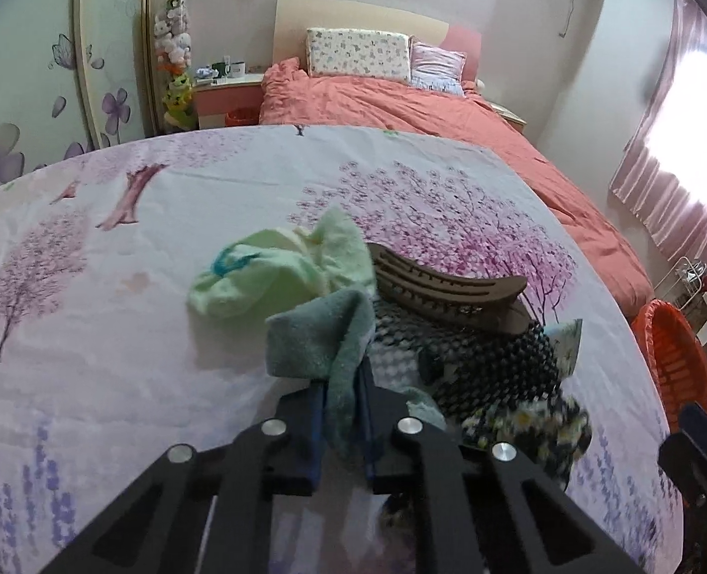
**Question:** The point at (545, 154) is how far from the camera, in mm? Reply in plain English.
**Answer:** From the lens, the point at (545, 154) is about 2451 millimetres away.

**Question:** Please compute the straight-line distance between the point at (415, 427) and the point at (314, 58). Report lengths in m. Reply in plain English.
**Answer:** A straight line from the point at (415, 427) to the point at (314, 58) would be 1.936 metres long.

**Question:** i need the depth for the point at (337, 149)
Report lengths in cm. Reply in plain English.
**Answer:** The depth of the point at (337, 149) is 28.6 centimetres.

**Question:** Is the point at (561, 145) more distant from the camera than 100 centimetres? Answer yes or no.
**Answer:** yes

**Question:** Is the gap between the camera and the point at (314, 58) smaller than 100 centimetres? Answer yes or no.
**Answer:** no

